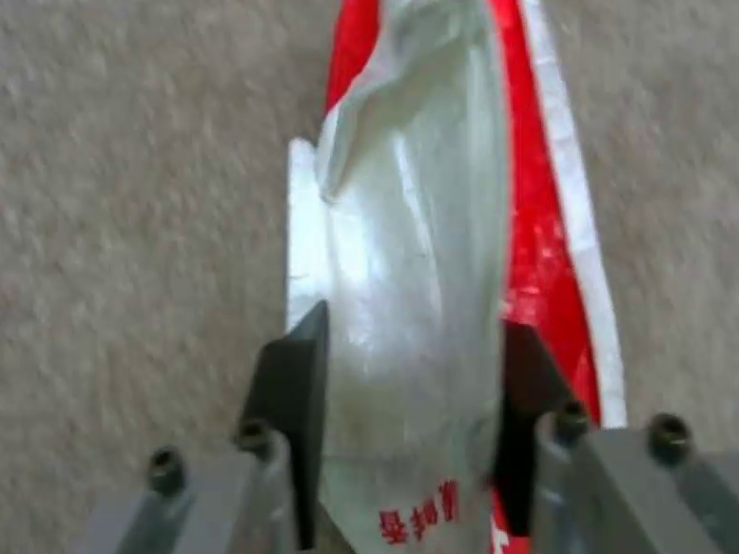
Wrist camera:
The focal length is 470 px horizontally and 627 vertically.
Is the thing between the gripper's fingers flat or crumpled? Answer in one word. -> Crumpled
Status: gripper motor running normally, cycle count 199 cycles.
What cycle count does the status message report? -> 199 cycles
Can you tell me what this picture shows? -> A blurry close view of a red and silvery-white wrapper with red characters on it, between two dark gripper fingers above a speckled grey-brown surface.
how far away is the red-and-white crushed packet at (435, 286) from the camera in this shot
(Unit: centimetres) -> 11.4
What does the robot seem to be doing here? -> It seems to be picking up a piece of litter from the floor.
